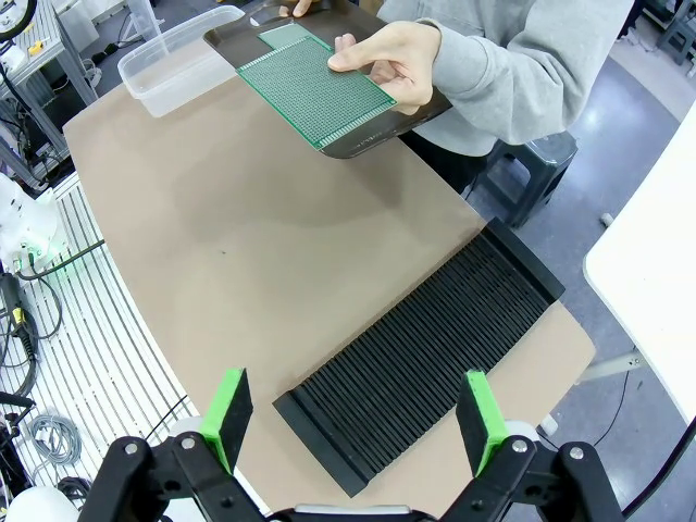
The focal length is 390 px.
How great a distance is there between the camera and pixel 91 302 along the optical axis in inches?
29.91

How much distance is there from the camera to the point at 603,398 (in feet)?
4.548

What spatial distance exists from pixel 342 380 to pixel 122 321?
1.694 ft

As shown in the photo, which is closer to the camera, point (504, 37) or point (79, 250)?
point (504, 37)

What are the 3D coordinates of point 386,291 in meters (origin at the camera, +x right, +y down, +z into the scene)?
(0.065, 0.034, 0.643)

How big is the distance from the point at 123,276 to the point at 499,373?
2.251ft

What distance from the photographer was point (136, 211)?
0.690 metres

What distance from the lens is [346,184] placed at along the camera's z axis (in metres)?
0.715

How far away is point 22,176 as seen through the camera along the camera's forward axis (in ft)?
4.978

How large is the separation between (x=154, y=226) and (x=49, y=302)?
0.404 meters

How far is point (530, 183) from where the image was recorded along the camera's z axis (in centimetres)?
145.6

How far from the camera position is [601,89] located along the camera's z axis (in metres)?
2.093

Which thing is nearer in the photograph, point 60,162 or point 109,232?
point 109,232

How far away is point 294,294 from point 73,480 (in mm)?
652

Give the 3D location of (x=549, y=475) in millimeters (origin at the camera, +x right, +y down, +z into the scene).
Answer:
(54, 55, 84)

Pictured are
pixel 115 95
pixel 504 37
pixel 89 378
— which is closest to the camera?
pixel 504 37

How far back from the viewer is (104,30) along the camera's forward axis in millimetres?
2158

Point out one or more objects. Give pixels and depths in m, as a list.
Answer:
- slotted black rack (424,360): 0.585 m
